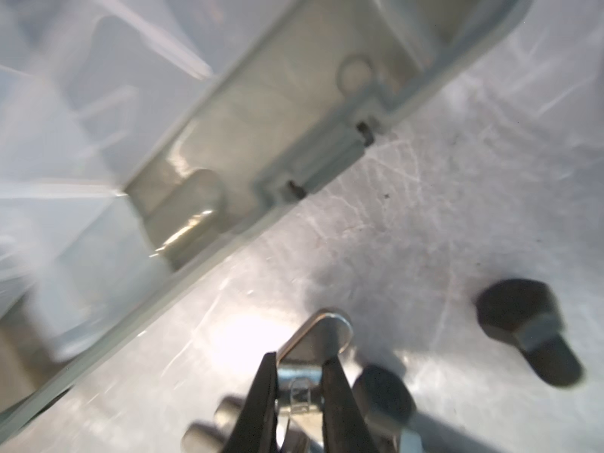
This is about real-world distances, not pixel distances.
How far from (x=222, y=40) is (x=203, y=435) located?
0.606 ft

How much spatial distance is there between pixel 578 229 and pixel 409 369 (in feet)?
0.262

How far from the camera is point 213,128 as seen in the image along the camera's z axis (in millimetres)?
115

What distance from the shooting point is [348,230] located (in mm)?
110

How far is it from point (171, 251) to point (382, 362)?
11.2 cm

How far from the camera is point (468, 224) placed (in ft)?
0.325

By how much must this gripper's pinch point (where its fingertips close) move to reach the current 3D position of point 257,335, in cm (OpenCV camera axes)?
(-2.0, 0.2, 3.1)

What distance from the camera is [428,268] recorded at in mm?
105

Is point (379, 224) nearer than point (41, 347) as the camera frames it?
Yes

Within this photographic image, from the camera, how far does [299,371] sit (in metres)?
0.081

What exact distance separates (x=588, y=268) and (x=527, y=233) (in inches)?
0.88

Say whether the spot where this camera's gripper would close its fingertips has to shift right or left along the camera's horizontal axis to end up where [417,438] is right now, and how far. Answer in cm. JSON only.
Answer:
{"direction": "right", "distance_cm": 4.7}

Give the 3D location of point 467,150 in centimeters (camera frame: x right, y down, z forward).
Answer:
(6.3, -2.7, 9.6)

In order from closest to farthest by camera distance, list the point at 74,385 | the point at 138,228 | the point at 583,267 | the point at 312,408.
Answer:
the point at 312,408 → the point at 583,267 → the point at 138,228 → the point at 74,385

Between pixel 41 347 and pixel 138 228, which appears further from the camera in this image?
pixel 41 347

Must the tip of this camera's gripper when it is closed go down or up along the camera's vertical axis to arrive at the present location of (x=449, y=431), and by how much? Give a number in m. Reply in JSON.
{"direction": "down", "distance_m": 0.034}

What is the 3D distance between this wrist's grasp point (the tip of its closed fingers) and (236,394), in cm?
6.0

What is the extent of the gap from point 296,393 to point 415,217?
74 mm

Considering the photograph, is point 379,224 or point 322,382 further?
point 379,224

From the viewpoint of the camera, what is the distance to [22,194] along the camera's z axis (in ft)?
0.278

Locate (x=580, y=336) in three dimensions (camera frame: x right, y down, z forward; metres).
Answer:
(0.103, 0.038, 0.095)

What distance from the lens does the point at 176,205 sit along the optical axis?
4.92 inches

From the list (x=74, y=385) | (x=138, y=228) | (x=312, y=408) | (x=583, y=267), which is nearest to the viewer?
(x=312, y=408)

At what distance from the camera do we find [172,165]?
0.400ft

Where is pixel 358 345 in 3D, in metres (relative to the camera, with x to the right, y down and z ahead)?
(0.025, 0.050, 0.116)

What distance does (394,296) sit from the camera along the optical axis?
4.30 inches
